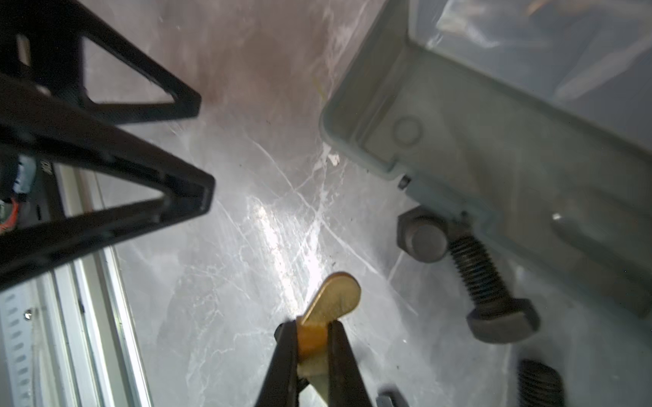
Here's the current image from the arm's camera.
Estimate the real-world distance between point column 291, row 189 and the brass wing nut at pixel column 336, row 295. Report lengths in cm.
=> about 8.2 cm
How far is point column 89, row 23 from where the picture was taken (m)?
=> about 0.118 m
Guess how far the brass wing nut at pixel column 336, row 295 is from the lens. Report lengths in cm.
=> about 9.3 cm
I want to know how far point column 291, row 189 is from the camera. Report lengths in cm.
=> about 16.1 cm
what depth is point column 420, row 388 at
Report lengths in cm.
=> about 14.1 cm
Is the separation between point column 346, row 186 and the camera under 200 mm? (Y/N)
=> Y
